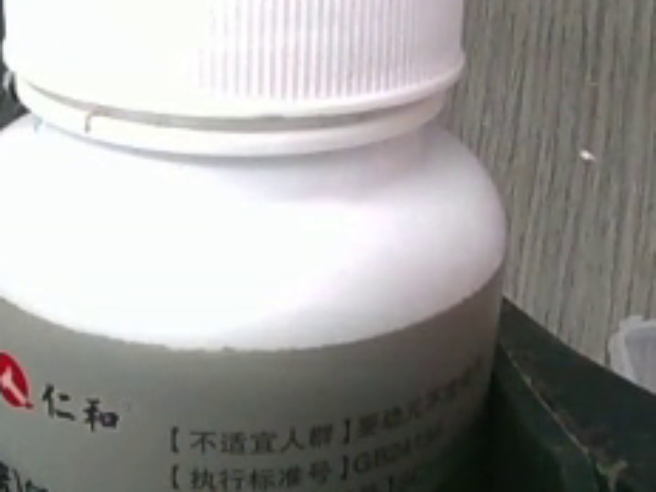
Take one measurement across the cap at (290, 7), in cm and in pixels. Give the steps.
Actual size: about 3.7 cm
Endpoints: (4, 7), (461, 7)
Size in pixels = 461 - 4 = 457 px
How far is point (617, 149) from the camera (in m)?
0.277
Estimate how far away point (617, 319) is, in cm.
26.6
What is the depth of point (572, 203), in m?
0.274
